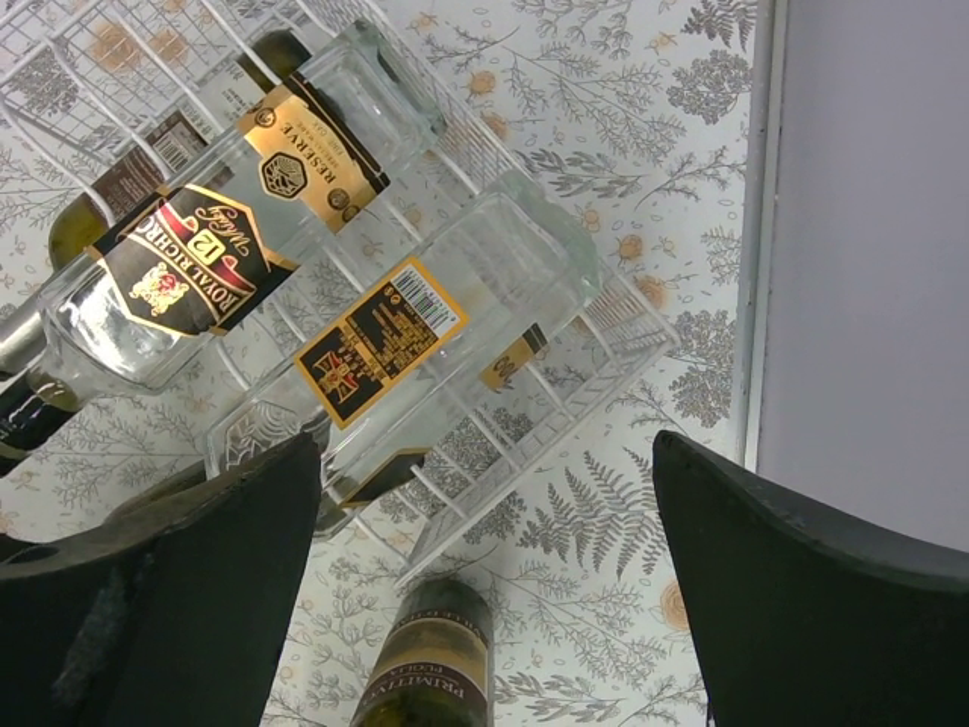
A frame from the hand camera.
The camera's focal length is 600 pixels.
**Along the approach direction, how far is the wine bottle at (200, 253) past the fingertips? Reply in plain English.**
Looks like 12.6 cm.

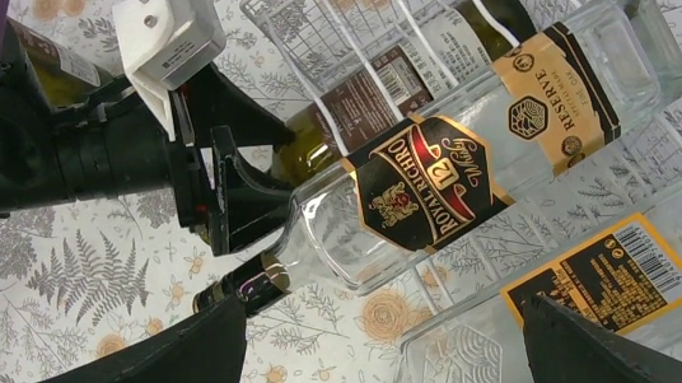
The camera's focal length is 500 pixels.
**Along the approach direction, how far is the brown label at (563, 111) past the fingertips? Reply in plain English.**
Looks like 11.3 cm.

